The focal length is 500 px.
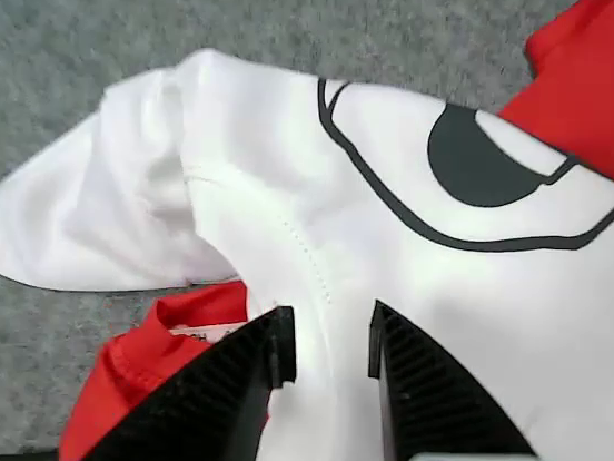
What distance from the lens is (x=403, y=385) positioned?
9.8 cm

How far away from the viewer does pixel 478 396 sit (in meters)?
0.095

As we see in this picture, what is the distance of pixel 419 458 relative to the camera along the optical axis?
7.7 centimetres

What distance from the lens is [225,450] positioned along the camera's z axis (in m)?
0.084

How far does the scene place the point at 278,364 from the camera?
4.78 inches

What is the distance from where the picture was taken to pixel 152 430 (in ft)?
0.287

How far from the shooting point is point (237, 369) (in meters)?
0.106

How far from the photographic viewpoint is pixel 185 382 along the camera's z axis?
0.101m

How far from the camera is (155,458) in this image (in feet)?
0.267
